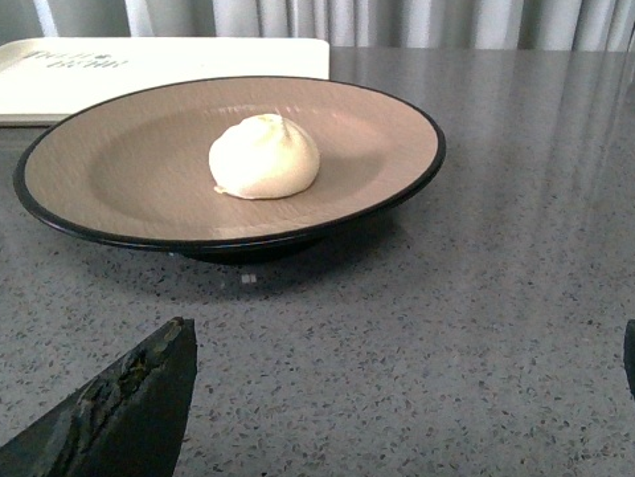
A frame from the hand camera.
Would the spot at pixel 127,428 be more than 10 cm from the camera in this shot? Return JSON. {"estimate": false}
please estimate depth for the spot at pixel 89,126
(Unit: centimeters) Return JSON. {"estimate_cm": 31.3}
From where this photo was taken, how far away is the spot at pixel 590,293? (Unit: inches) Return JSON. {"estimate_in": 9.6}
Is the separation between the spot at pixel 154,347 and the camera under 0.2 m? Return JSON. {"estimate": true}
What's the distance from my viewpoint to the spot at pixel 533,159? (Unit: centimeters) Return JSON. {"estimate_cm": 37.6}
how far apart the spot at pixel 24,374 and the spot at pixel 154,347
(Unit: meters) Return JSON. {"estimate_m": 0.157}
